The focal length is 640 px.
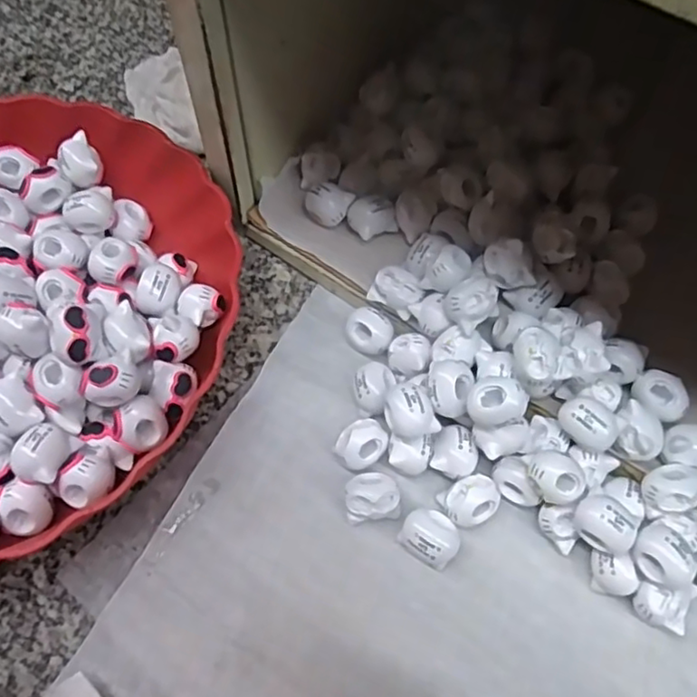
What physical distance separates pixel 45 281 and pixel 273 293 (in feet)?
0.377

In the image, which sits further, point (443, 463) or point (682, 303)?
point (682, 303)

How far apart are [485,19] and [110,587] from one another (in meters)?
0.400

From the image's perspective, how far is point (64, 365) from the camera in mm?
282

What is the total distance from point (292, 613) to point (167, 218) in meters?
0.222

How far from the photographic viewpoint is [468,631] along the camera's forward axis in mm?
275

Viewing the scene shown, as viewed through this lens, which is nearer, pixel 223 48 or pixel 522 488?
pixel 223 48

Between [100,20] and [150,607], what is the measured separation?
1.353 feet

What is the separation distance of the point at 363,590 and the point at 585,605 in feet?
0.326

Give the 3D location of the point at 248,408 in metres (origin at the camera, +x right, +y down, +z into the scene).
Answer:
(-0.050, 0.030, 0.319)

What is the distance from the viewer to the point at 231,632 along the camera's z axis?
274 mm

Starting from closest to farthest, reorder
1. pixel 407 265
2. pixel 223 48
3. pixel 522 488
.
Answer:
pixel 223 48 < pixel 522 488 < pixel 407 265

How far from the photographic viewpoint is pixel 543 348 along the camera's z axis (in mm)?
276

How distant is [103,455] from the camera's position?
0.281m

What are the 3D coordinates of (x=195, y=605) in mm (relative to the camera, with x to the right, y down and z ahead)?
(-67, 111, 278)

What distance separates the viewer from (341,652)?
27.0cm

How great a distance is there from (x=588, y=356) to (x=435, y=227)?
0.353ft

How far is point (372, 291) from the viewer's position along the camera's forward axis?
1.070 ft

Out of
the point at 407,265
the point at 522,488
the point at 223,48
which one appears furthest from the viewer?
the point at 407,265

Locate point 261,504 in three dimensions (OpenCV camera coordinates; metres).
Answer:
(-0.041, 0.073, 0.299)

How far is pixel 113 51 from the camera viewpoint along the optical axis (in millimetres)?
453

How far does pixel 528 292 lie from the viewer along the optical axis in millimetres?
315

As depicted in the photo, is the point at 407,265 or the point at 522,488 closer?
the point at 522,488
